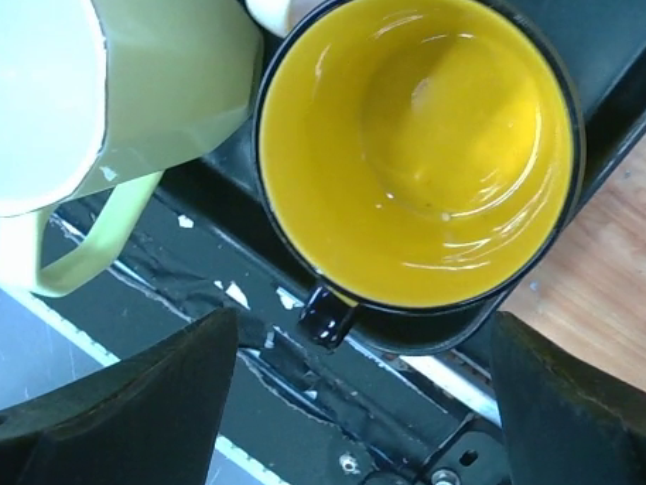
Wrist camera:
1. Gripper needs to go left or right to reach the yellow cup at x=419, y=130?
right
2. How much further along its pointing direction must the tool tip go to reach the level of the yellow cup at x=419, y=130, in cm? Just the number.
9.1
